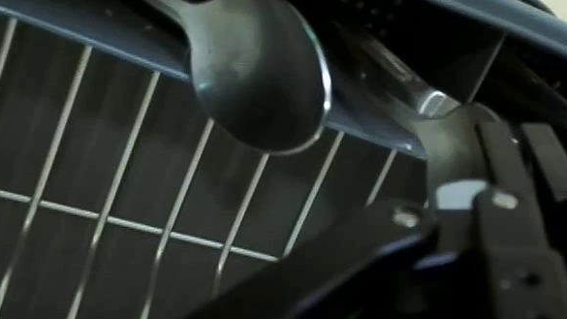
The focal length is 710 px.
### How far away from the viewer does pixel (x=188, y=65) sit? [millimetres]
219 mm or so.

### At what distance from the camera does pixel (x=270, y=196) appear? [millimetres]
Around 362 mm.

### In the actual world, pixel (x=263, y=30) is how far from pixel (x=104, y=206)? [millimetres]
approx 190 mm

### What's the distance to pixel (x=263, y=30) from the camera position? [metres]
Roughly 0.189 m.

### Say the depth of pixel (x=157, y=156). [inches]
I'd estimate 13.6 in.

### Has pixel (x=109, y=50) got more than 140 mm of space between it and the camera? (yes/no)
yes

